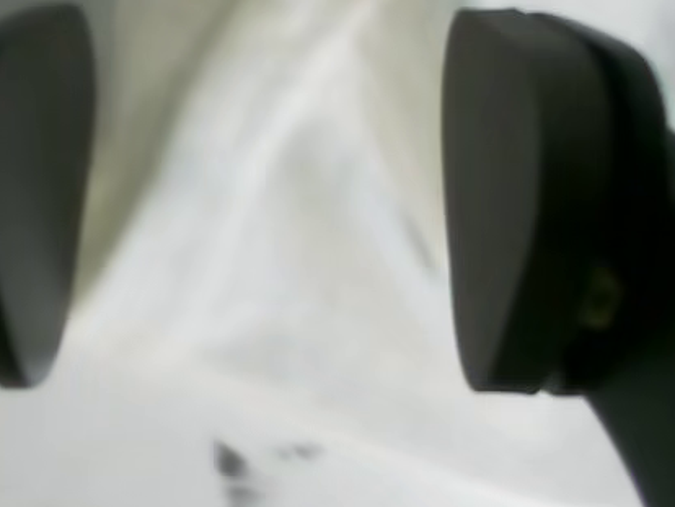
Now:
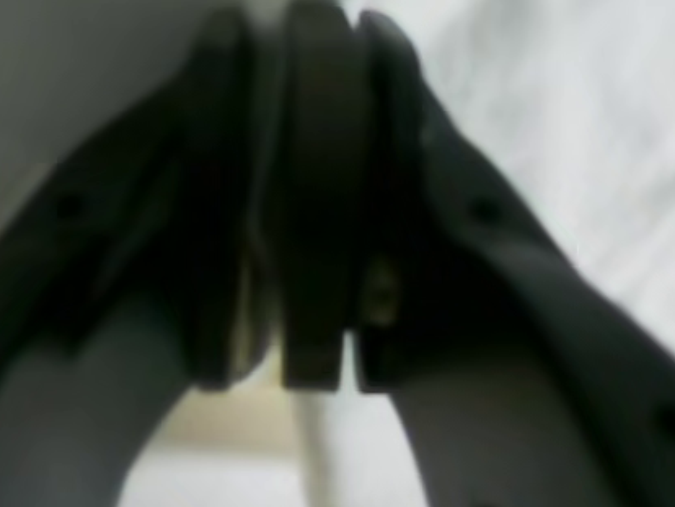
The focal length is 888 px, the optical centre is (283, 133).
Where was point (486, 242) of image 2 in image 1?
on the gripper
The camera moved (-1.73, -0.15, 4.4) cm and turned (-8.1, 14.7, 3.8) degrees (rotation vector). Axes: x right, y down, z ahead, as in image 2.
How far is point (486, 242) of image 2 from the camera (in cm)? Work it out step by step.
In image 1: it moves with the camera, so can't triangulate
Depth by eye ≈ 8.0 cm
